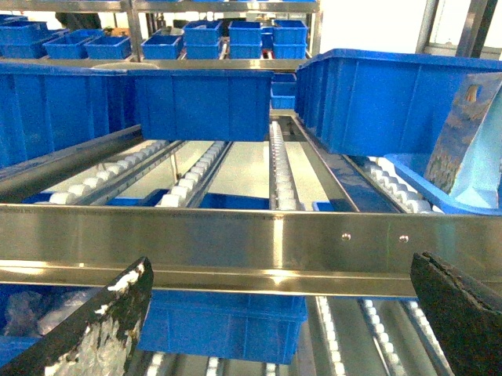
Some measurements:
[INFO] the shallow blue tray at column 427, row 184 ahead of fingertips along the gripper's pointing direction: 26.1 cm.
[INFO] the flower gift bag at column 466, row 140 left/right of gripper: Right.
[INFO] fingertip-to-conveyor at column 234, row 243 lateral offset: 3.3 cm to the left.
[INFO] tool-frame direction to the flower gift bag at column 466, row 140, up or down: Down.
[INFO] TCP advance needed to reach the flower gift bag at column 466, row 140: 26.7 cm.
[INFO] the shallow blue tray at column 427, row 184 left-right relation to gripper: Right.
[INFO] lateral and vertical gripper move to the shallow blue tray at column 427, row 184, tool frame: 19.8 cm to the right, 11.4 cm down.
